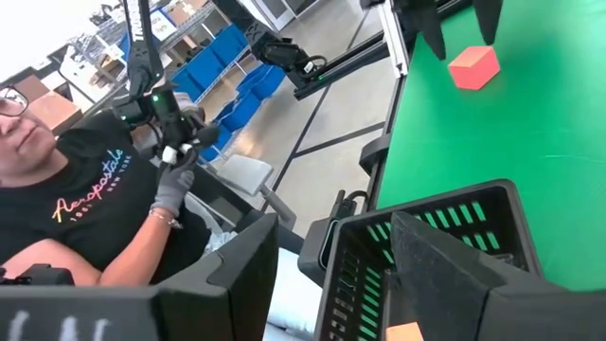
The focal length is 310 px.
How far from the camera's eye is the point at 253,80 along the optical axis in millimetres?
3310

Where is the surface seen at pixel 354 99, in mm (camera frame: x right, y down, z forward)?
(372, -550, 2317)

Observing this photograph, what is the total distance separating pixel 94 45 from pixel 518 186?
294.8cm

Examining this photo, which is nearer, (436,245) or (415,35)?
(436,245)

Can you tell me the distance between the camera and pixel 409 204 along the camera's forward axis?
201 millimetres

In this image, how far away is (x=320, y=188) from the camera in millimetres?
1796

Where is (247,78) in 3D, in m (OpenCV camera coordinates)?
(-0.661, -1.077, 3.480)

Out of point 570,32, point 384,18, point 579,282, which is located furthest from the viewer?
point 384,18

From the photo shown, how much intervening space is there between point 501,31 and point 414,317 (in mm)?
337

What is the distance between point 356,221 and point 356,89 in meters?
2.36

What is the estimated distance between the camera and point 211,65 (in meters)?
2.84

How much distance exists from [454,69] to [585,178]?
0.537 ft

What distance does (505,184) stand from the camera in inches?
6.73

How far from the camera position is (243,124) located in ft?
9.83

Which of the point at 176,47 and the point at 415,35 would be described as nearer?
the point at 415,35

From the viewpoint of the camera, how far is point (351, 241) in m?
0.23

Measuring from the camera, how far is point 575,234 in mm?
173

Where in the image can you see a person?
(70, 218)
